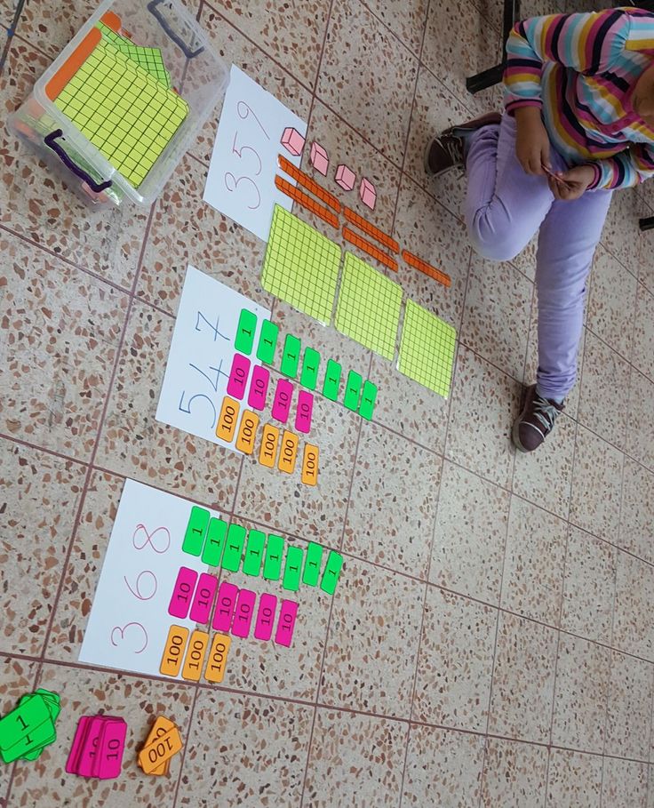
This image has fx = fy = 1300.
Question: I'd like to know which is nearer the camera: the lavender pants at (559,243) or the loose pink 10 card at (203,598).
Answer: The loose pink 10 card is in front.

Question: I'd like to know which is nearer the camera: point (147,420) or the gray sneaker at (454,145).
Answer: Point (147,420) is in front.

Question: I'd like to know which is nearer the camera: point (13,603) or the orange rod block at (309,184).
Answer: Point (13,603) is in front.

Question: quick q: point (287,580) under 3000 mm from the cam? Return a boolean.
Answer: True

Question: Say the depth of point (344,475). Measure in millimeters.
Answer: 1609 mm from the camera.

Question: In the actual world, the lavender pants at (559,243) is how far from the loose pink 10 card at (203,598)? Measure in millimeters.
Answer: Just about 746 mm.

